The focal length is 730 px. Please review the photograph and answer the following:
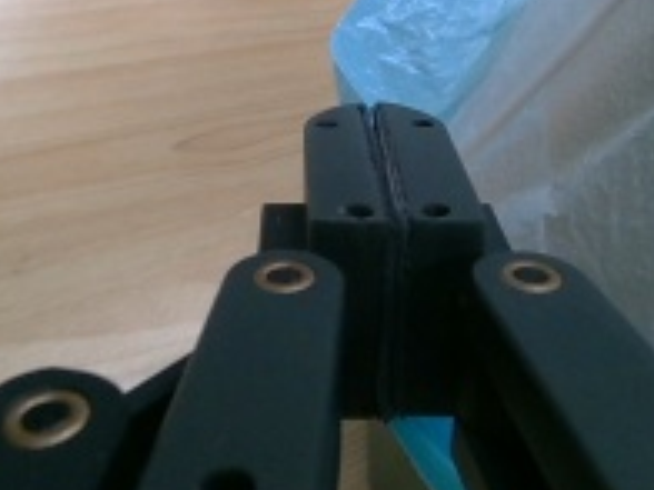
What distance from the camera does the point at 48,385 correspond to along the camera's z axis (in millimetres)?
63

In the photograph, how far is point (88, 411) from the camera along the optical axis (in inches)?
2.44

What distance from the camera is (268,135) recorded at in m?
0.300

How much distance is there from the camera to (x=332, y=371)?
63 millimetres

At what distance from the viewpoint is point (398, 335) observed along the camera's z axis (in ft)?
0.293

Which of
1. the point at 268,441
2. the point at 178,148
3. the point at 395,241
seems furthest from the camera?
the point at 178,148

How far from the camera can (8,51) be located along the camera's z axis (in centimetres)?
26.9

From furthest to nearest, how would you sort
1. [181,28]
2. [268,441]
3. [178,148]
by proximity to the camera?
1. [181,28]
2. [178,148]
3. [268,441]

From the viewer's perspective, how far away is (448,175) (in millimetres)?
96

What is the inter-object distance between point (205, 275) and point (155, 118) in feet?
0.239

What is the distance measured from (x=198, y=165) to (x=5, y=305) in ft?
0.297

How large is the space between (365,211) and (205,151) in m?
0.202

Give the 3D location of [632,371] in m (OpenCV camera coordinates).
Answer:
(0.027, 0.011, 0.064)

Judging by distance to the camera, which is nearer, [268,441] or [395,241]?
[268,441]

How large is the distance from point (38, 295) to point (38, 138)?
6.4cm

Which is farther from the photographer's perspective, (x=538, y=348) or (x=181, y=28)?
(x=181, y=28)

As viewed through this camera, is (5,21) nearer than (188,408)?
No

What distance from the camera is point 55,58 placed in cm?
27.8

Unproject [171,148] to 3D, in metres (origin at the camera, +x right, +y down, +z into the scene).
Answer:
(-0.059, -0.037, 0.274)

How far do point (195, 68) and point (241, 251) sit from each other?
0.312ft

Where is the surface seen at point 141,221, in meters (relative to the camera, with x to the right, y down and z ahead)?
(-0.064, -0.008, 0.249)

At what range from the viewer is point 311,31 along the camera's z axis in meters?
0.358

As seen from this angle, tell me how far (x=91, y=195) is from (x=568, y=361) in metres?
0.210
